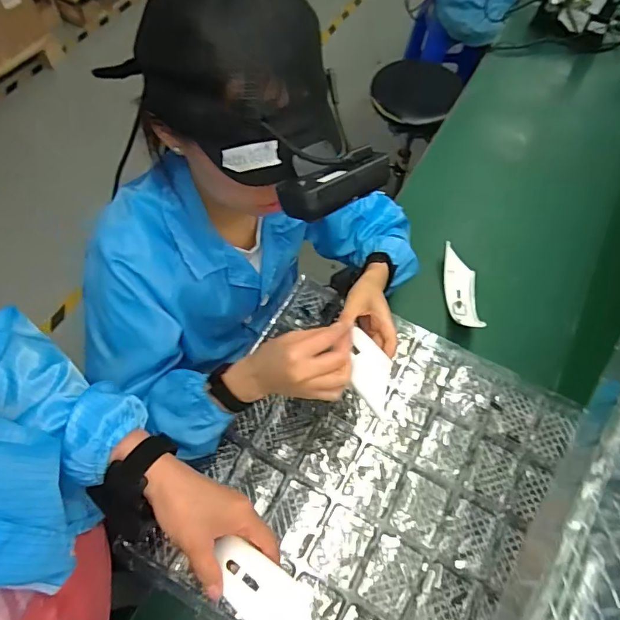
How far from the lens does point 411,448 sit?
673mm

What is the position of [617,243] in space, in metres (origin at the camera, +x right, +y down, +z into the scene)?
(0.627, -0.135, 0.954)

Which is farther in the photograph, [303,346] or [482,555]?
[482,555]

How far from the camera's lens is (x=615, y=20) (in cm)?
118.1

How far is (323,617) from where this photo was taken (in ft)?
1.83

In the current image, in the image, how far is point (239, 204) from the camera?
0.51 meters

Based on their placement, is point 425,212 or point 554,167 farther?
point 554,167

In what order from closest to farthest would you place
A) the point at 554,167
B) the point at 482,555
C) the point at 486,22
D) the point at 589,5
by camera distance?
the point at 482,555
the point at 554,167
the point at 589,5
the point at 486,22

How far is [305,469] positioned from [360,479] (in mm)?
79

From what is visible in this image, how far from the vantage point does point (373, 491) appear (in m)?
0.64

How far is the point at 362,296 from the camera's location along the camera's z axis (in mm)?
595

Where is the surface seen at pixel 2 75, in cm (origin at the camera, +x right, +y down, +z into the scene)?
(-140.0, -106.1, 216.4)

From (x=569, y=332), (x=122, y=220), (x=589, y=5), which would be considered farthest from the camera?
(x=589, y=5)

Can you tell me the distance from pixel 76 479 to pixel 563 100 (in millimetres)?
1251

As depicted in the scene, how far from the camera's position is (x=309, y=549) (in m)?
0.60

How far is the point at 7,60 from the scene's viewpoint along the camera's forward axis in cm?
213.7

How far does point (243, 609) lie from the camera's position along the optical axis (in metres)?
0.39

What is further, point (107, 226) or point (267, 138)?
point (107, 226)

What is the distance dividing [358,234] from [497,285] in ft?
1.15

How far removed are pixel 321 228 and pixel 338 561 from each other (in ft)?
1.59

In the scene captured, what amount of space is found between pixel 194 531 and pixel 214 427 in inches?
6.59

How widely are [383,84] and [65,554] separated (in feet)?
4.92

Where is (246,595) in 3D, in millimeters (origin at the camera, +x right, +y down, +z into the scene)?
(-55, 249, 394)
